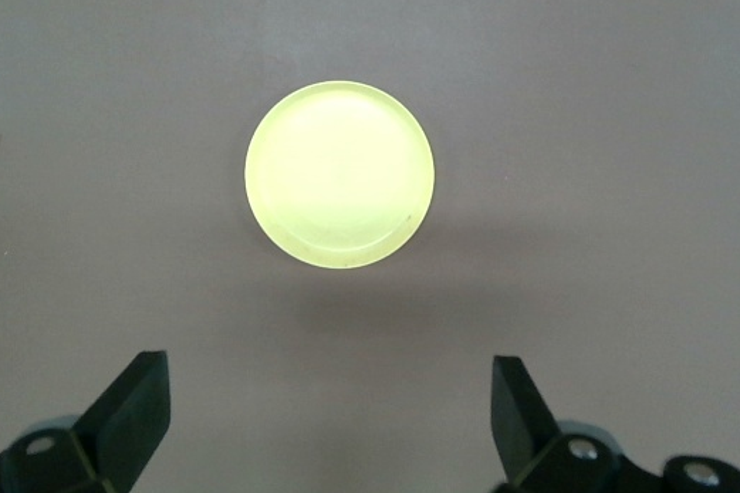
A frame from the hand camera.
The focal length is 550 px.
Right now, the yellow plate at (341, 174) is 0.40 m from the gripper tips.
